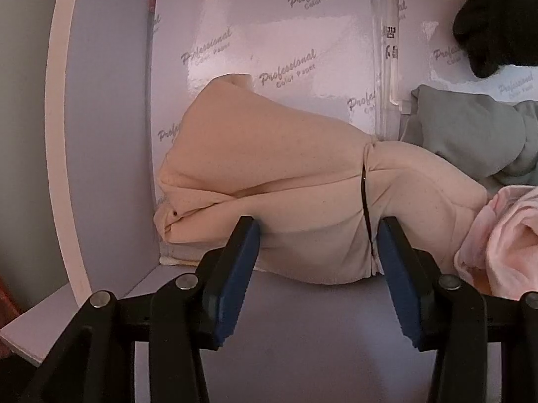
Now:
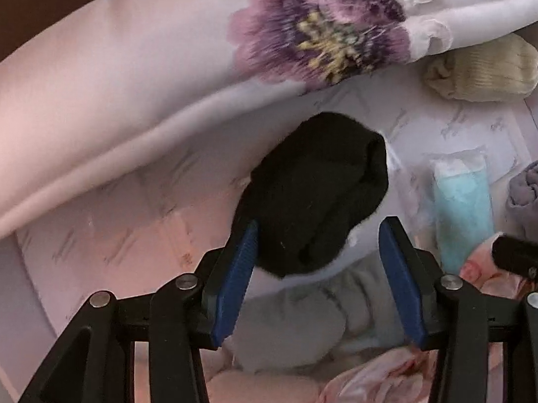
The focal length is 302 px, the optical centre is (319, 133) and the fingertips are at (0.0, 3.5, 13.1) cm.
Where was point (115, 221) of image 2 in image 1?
out of view
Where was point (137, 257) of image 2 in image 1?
[336, 9]
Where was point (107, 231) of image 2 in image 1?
out of view
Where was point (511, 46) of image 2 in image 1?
out of view
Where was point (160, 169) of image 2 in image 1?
out of view
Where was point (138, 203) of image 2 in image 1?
out of view
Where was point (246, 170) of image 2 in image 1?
out of view
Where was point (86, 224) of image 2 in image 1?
out of view
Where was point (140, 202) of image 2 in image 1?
out of view
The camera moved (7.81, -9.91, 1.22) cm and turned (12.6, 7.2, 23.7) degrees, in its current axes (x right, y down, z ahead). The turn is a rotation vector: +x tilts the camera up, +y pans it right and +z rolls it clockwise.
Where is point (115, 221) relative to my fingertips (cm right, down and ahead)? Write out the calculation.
Match in image 1: out of view, so can't triangulate
Depth by eye ≈ 14.7 cm
Right of the camera ≈ -12.4 cm
Down from the camera ≈ 5.3 cm
From the fingertips = (right, down, depth) - fingertips = (-12.4, 5.3, 14.7) - (0.0, 3.5, 13.1) = (-12.4, 1.8, 1.6) cm
Between the fingers? no
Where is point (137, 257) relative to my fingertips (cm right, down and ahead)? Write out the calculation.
Match in image 1: (336, 9)
Lens distortion: too large to triangulate
Depth by eye ≈ 14.4 cm
Right of the camera ≈ -10.8 cm
Down from the camera ≈ 7.3 cm
From the fingertips = (right, down, depth) - fingertips = (-10.8, 7.3, 14.4) - (0.0, 3.5, 13.1) = (-10.8, 3.8, 1.3) cm
Between the fingers? no
